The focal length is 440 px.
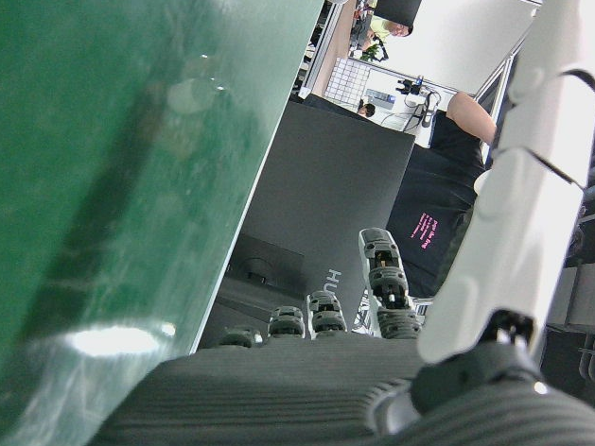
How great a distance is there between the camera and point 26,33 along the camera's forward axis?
0.06 meters

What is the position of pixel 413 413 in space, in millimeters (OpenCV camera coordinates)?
(19, 31, 72)

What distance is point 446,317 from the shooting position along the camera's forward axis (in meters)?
0.07

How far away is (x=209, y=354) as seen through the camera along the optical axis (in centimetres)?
9.0

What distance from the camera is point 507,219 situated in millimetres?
73

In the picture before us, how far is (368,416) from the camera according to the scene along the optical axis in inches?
2.75

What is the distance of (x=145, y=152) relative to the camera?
0.371 feet

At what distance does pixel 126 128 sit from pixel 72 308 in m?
0.04

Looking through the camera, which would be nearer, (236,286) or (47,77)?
(47,77)

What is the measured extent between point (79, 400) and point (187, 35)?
106 millimetres

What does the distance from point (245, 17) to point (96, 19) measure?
9.0 centimetres

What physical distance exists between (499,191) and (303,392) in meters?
0.05

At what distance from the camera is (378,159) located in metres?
0.61

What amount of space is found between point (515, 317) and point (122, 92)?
8.6cm

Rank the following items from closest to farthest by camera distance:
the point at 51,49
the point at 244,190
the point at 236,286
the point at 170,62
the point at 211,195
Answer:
the point at 51,49 → the point at 170,62 → the point at 211,195 → the point at 244,190 → the point at 236,286

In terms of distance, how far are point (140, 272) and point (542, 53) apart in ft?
0.40

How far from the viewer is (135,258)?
132mm

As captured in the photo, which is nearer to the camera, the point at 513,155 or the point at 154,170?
the point at 513,155

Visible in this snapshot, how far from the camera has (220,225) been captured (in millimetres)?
245

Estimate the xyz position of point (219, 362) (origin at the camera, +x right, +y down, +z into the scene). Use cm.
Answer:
(-1.5, 2.7, 8.6)

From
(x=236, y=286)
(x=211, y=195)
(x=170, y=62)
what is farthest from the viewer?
(x=236, y=286)

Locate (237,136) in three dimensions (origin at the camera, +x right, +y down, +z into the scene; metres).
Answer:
(-0.028, -0.041, 0.211)

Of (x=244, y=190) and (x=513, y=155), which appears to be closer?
(x=513, y=155)
